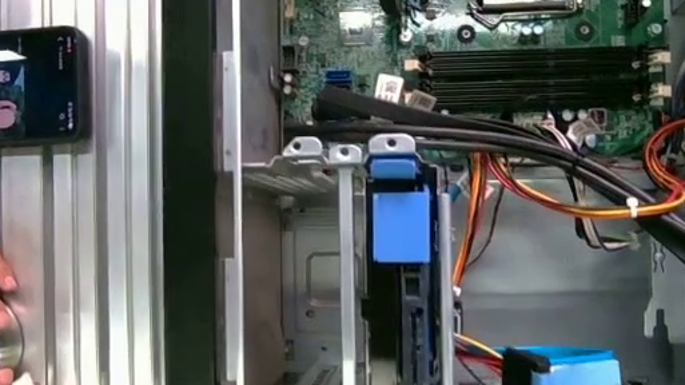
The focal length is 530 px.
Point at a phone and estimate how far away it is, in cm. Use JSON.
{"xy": [20, 84], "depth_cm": 36.2}
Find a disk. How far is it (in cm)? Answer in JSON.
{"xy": [401, 301], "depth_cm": 20.2}
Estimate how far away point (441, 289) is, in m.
0.21
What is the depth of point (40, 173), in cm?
37.5
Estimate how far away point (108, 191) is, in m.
0.37
